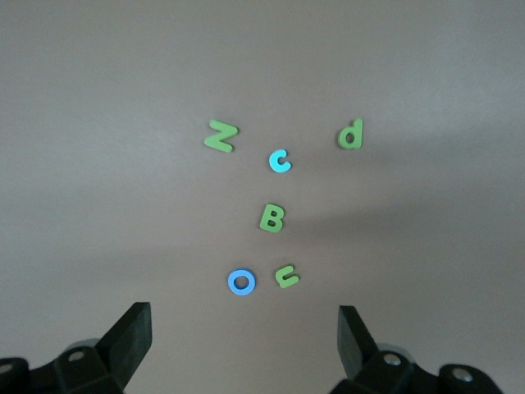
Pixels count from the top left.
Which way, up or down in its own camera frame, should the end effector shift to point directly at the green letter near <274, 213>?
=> Should be up.
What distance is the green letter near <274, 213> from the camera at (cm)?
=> 37.6 centimetres or so.
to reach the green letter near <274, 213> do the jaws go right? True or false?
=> true
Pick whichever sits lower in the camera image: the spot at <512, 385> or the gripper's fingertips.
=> In the camera image, the spot at <512, 385> appears lower than the gripper's fingertips.
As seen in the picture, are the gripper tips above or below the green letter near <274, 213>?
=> In the picture, the gripper tips are below the green letter near <274, 213>.
